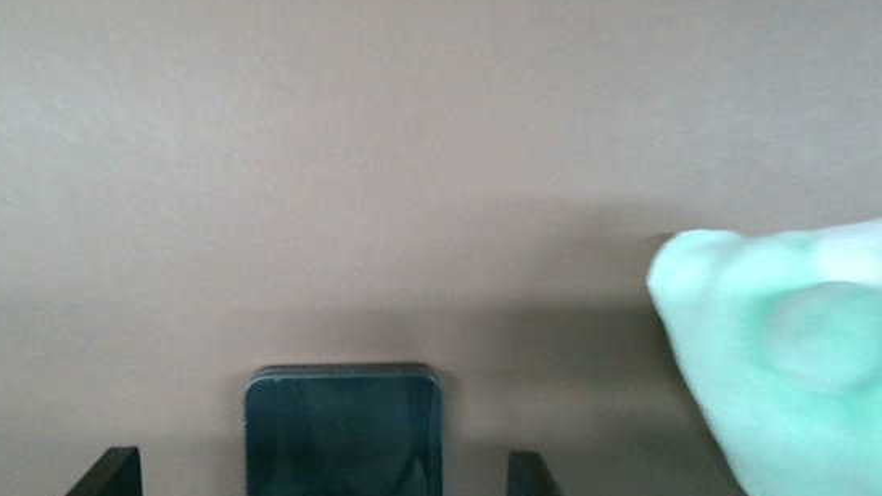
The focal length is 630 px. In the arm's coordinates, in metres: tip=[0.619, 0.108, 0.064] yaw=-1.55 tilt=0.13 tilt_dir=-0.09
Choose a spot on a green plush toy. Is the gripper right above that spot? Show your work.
Green plush toy: pixel (787, 382)
Where the gripper would land: (337, 406)
Offset right in the image ~ 0.124 m
Offset up in the image ~ 0.019 m
Image right, in the arm's axes = (cos(yaw), sin(yaw)) = (cos(-1.55), sin(-1.55)) = (0.021, -1.000)
Image up, in the arm's axes = (-sin(yaw), cos(yaw)) = (1.000, 0.021)
Move = offset right * image right + offset up * image up = 0.124 * (0.021, -1.000) + 0.019 * (1.000, 0.021) = (0.022, -0.124) m
New position = tip + move = (0.619, 0.108) + (0.022, -0.124) = (0.641, -0.016) m
Distance to move = sqrt(0.022**2 + (-0.124)**2) = 0.126 m
Lined up (within 0.02 m)? 0.126 >= 0.02, so no
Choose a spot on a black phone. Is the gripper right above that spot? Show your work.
Black phone: pixel (343, 479)
Where the gripper would land: (337, 406)
Offset right in the image ~ 0.002 m
Offset up in the image ~ -0.027 m
Image right, in the arm's axes = (cos(yaw), sin(yaw)) = (cos(-1.55), sin(-1.55)) = (0.021, -1.000)
Image up, in the arm's axes = (-sin(yaw), cos(yaw)) = (1.000, 0.021)
Move = offset right * image right + offset up * image up = 0.002 * (0.021, -1.000) + (-0.027) * (1.000, 0.021) = (-0.027, -0.003) m
New position = tip + move = (0.619, 0.108) + (-0.027, -0.003) = (0.592, 0.105) m
Distance to move = sqrt((-0.027)**2 + (-0.003)**2) = 0.027 m
Lined up (within 0.02 m)? 0.027 >= 0.02, so no
